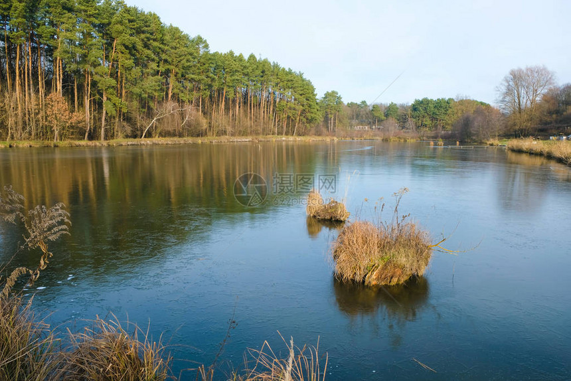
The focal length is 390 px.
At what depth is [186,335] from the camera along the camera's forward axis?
455 cm

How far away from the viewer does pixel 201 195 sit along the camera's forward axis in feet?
43.0

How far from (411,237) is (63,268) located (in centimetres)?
574

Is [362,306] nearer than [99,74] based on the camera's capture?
Yes

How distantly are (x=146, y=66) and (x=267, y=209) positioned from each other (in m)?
42.6

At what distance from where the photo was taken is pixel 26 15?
33500mm

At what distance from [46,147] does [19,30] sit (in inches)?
419

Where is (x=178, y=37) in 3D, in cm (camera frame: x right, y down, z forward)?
(-1272, -1827, 4669)

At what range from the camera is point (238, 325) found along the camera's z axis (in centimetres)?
482

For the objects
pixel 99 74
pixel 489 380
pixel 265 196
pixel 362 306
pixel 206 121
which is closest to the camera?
pixel 489 380

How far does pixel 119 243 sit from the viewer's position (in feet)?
25.6

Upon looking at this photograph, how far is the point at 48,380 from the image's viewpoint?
3158 mm

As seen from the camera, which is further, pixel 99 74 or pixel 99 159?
pixel 99 74

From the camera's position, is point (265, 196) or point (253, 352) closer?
point (253, 352)

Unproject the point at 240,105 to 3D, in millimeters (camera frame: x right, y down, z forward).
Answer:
(-7342, -13978, 64062)

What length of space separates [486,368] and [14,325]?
466 cm

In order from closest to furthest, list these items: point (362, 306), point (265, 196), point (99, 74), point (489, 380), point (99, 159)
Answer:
point (489, 380), point (362, 306), point (265, 196), point (99, 159), point (99, 74)

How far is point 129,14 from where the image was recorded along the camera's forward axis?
1548 inches

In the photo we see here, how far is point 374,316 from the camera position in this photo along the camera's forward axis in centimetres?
511

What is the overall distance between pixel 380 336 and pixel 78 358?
3.19m

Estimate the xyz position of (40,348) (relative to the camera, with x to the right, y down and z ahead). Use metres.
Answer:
(-2.35, 1.52, 3.76)

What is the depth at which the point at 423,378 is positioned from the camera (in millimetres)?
3910

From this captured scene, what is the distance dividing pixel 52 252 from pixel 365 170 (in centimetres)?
1674
